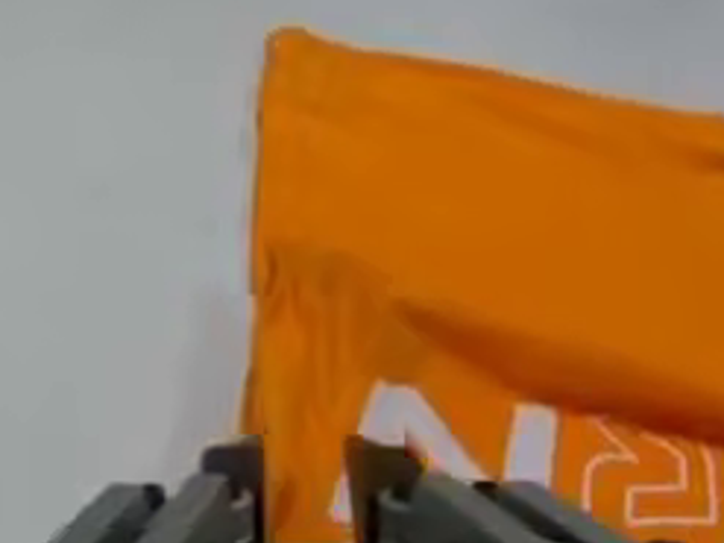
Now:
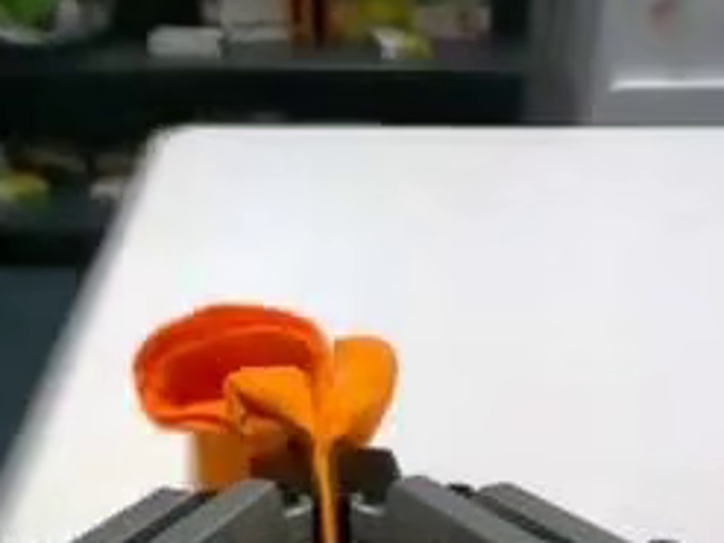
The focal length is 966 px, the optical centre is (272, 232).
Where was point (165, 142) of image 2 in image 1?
out of view
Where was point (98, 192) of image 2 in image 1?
out of view
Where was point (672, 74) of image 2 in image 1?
out of view
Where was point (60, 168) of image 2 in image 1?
out of view
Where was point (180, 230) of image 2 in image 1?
out of view
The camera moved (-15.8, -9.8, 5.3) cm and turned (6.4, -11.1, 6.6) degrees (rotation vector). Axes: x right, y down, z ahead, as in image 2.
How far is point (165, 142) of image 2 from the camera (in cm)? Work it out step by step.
Same point in image 1: out of view, so can't triangulate
Depth by eye ≈ 67.0 cm
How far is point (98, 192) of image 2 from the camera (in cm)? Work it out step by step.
Same point in image 1: out of view, so can't triangulate
Depth by eye ≈ 203.0 cm
